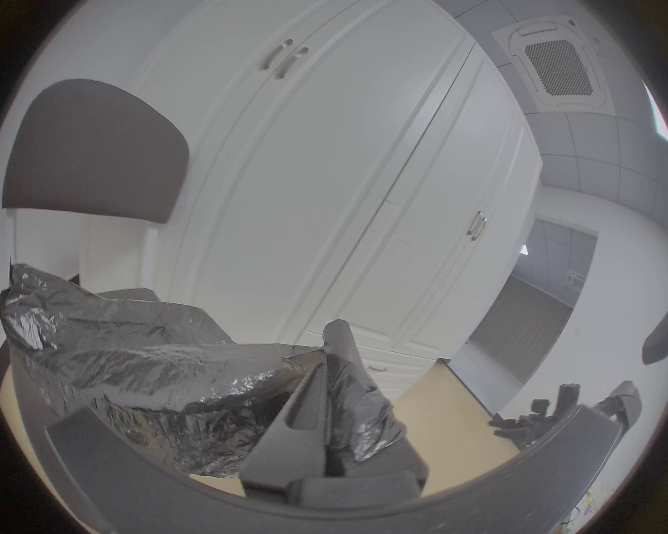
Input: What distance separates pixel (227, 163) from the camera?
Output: 32.6 centimeters
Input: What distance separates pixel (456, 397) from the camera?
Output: 134.5 centimeters
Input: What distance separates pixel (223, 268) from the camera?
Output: 40.9 centimeters
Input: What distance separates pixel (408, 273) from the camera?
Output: 55.9 centimeters
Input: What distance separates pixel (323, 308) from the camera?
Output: 52.5 centimeters
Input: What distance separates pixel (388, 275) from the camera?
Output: 54.1 centimeters
